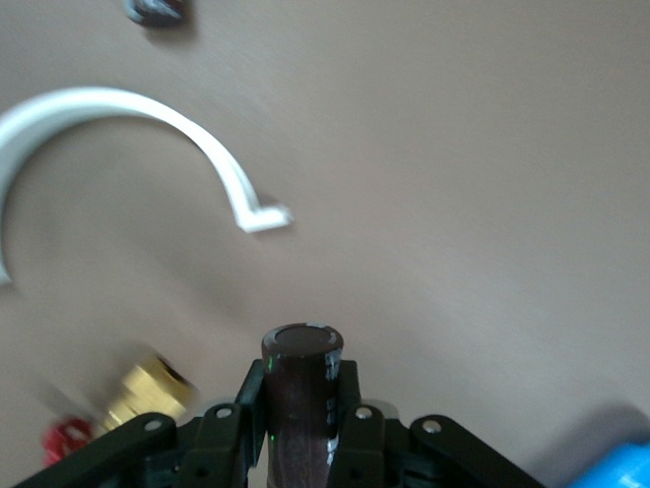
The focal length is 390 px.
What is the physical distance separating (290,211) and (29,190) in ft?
0.505

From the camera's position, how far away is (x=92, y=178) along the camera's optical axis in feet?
0.761

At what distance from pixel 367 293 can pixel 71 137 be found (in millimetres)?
201

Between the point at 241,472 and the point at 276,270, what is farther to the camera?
the point at 276,270

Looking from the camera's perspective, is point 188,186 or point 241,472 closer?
point 241,472

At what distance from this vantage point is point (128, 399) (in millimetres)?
229

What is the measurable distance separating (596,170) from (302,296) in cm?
21.1

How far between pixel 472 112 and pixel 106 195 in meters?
0.230

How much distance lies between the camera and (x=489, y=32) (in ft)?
0.784

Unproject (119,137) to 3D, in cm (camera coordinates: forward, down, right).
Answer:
(23.0, -6.5, -12.3)

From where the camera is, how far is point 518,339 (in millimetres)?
272

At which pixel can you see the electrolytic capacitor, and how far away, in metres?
[302,392], 0.132 metres

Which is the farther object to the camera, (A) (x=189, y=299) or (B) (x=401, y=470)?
(A) (x=189, y=299)

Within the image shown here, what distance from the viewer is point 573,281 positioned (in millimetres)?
269

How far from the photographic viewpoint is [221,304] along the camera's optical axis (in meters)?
0.250

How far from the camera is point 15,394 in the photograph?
9.75 inches

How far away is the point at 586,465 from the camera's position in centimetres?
29.2

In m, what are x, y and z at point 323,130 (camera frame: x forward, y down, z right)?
(0.239, -0.072, -0.003)
